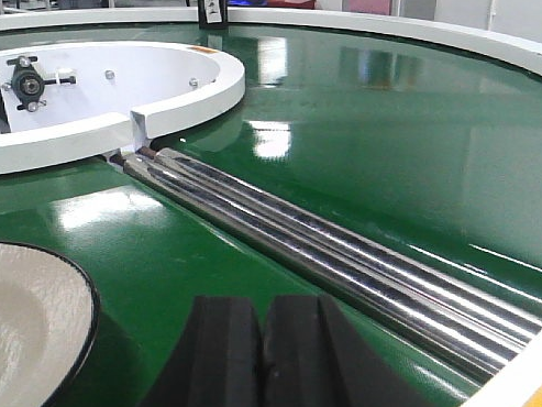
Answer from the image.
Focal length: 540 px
Depth-wise, the surface at (x=349, y=35) exceeds the surface at (x=242, y=321) by 45.5 in.
Looking at the surface at (x=189, y=282) and the surface at (x=266, y=91), the camera sits closer to the surface at (x=189, y=282).
The surface at (x=242, y=336) sits 3.9 in from the camera.
A string stretched from the surface at (x=242, y=321) to the surface at (x=242, y=336) would measure 0.2 in.
As the crow flies, the surface at (x=266, y=91) to the surface at (x=189, y=282) is 20.6 in.
